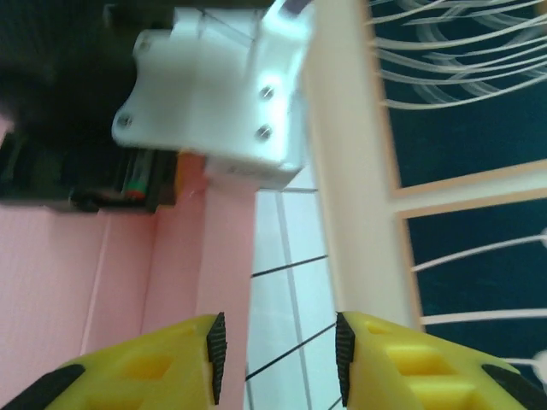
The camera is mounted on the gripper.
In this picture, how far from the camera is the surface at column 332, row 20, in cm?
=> 54.2 cm.
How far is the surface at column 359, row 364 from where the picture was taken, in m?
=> 0.076 m.
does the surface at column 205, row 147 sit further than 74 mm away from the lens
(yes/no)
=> Yes.
